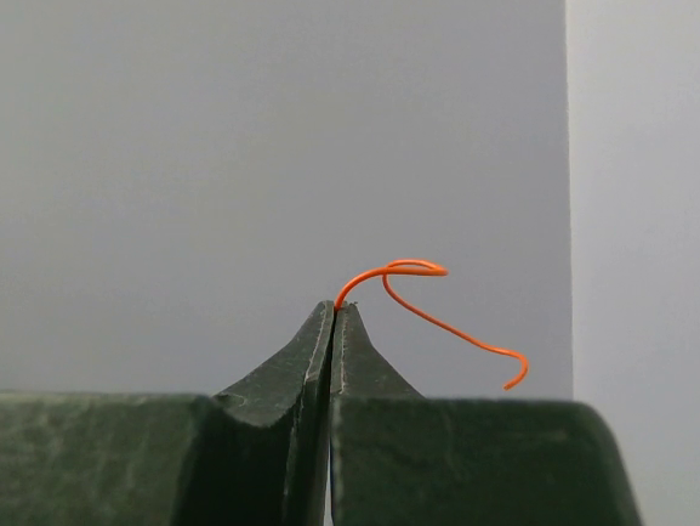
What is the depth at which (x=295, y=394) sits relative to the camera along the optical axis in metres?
0.080

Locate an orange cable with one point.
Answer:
[444, 326]

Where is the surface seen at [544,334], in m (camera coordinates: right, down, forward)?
(0.305, 0.112, 0.746)

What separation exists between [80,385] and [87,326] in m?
0.111

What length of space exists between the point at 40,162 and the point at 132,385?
375mm

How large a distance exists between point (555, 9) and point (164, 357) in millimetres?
772

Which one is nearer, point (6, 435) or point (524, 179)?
point (6, 435)

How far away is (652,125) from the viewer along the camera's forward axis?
49.5 cm

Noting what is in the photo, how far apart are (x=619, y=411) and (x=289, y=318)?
48.0 centimetres

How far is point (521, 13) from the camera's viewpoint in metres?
0.627

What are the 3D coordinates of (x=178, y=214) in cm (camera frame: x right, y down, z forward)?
(-25.5, -7.2, 71.0)

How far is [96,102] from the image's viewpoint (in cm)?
66.9

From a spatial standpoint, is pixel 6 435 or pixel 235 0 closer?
pixel 6 435

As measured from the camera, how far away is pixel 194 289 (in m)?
0.742

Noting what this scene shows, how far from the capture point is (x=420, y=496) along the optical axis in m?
0.030

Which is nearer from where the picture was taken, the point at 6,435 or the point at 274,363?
the point at 6,435

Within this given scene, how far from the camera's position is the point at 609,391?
25.35 inches

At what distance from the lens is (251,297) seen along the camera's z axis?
743mm
